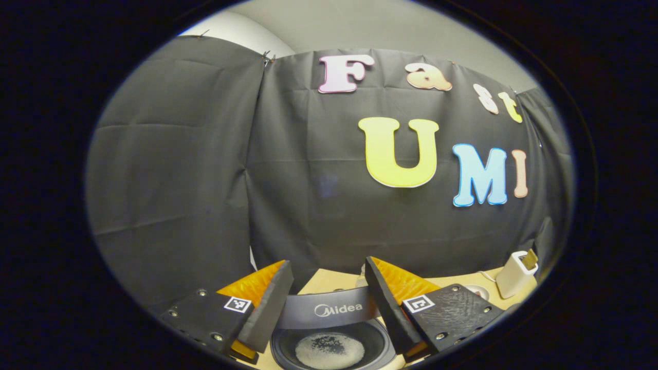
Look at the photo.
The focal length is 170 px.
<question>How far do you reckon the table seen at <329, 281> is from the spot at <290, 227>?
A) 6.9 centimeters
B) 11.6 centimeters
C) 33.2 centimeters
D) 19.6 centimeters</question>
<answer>C</answer>
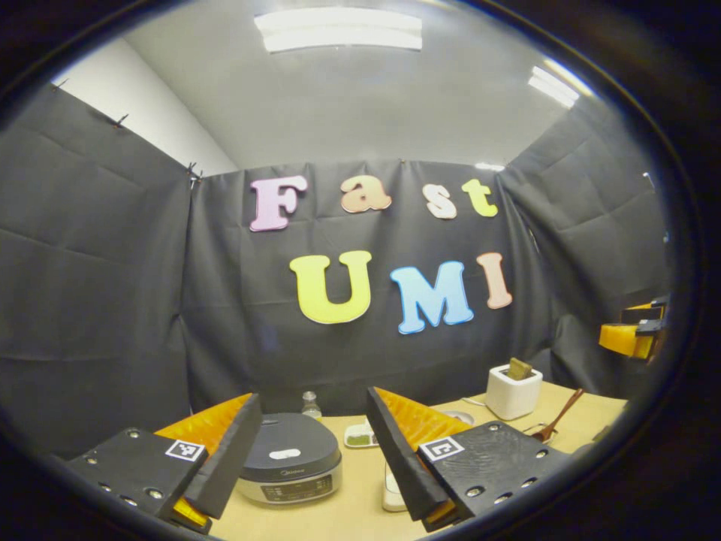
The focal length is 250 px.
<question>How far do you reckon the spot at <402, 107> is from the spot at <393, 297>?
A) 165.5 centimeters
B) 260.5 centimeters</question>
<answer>B</answer>
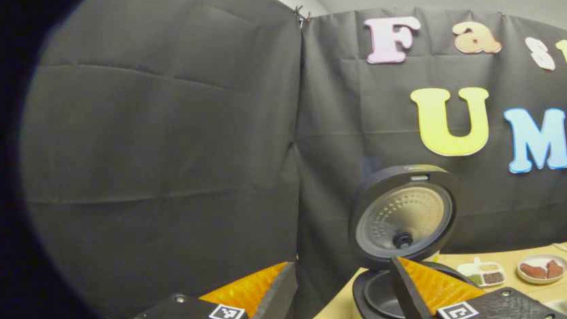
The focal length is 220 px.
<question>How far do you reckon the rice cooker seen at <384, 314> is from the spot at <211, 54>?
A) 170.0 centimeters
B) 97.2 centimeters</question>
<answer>B</answer>
